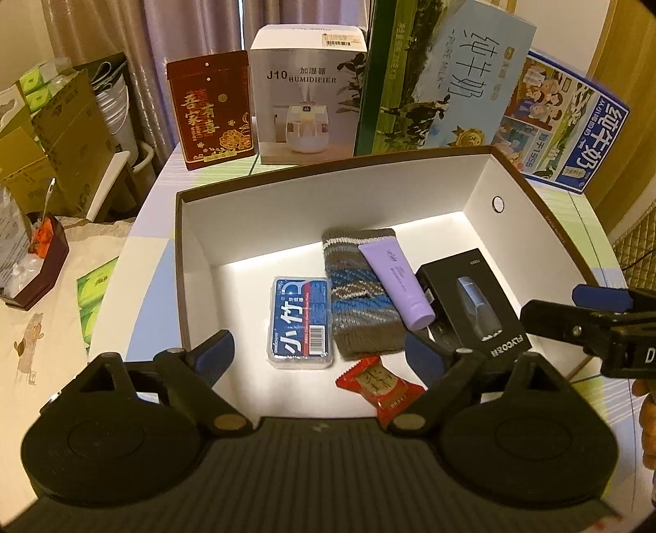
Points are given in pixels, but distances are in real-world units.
- Measure the spot at (461, 337) to the spot at (517, 60), straight line.
- 13.4 inches
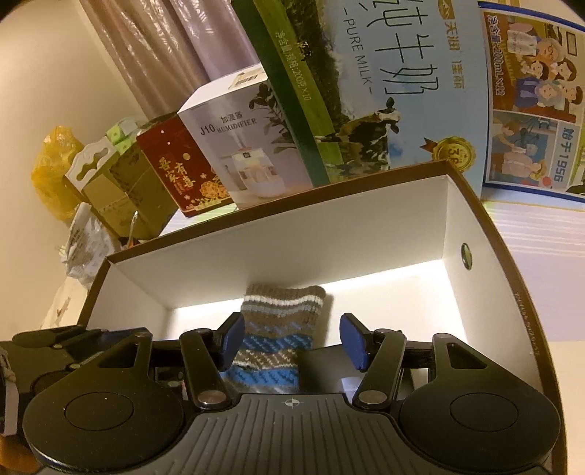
- Measure the spot at (362, 208) to the spot at (254, 374), straight line.
- 6.4 inches
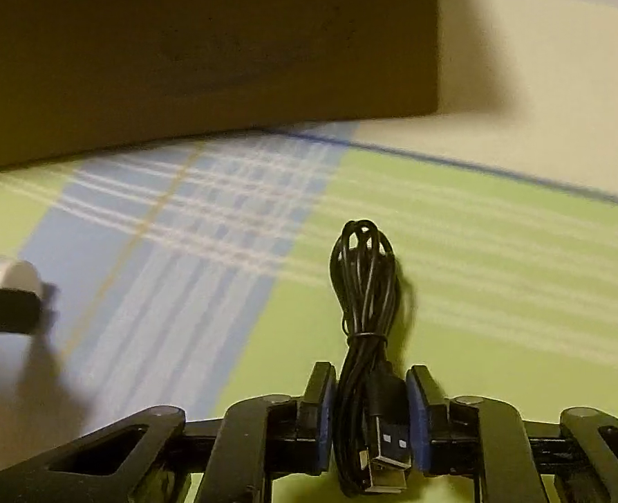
- Measure the spot at (249, 367) to the spot at (372, 485), straight line.
- 3.0 inches
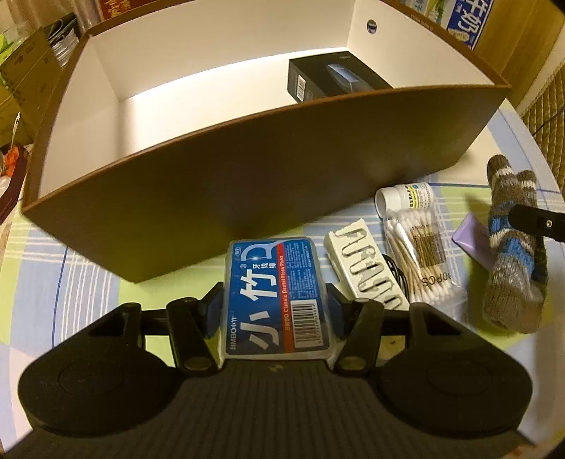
- Measure the spot at (344, 49) to the spot at (172, 196), straight line.
- 14.3 inches
